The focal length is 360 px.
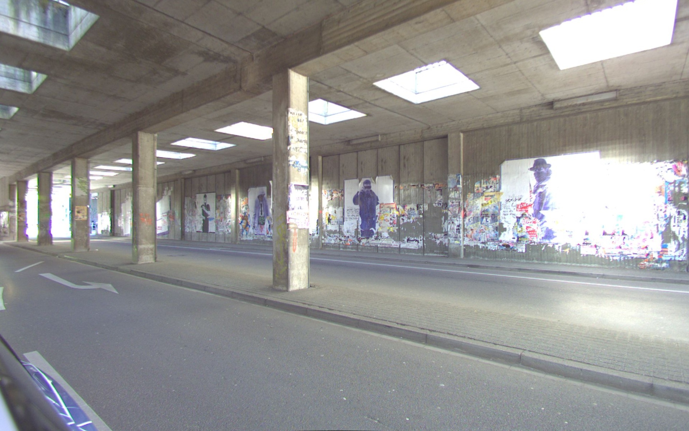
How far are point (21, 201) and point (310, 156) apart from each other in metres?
28.3

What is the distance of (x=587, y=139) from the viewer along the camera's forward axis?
10630 mm

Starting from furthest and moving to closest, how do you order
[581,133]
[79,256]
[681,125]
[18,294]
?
[79,256] → [581,133] → [681,125] → [18,294]

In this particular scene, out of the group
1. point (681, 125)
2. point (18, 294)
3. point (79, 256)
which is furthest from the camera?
point (79, 256)

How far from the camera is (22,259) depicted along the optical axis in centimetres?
1459

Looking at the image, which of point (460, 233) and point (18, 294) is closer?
point (18, 294)

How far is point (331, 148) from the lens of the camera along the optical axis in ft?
55.3

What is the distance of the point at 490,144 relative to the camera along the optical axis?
40.6 feet

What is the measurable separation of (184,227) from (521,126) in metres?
23.3

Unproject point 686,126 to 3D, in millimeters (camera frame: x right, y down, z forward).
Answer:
(8923, -2193, 9202)

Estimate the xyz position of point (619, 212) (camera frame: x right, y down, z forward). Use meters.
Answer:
(7.91, -0.04, 10.11)

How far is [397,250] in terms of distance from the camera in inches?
583

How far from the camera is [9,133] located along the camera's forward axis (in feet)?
45.9

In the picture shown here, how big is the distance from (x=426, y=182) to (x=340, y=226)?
4.70 metres

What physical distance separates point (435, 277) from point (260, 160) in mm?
13778

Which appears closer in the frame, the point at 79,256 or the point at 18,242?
the point at 79,256

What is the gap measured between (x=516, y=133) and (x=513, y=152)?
611mm

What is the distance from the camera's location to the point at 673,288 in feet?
24.6

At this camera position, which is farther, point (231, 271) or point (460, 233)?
point (460, 233)

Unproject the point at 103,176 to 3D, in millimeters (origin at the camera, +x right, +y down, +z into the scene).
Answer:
(-18105, -2832, 27537)

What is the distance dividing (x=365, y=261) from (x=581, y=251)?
686 cm

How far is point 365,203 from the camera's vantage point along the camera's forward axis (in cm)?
1588

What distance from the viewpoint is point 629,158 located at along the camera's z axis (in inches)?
392
